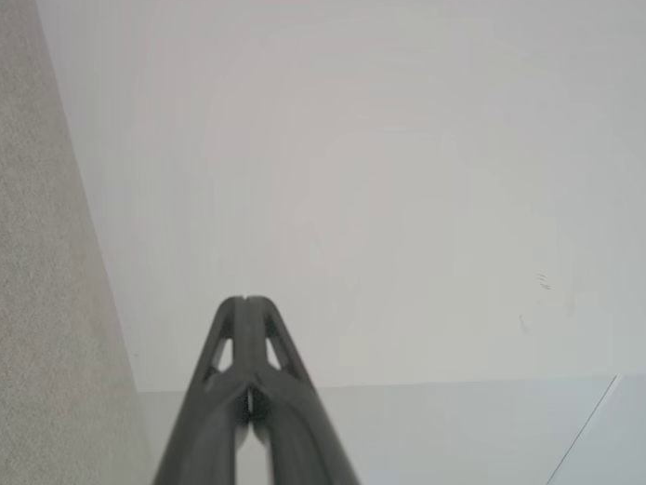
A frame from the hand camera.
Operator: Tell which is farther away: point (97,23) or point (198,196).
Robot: Point (198,196)
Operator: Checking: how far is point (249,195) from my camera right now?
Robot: ~0.576 m
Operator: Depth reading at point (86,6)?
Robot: ~0.440 m
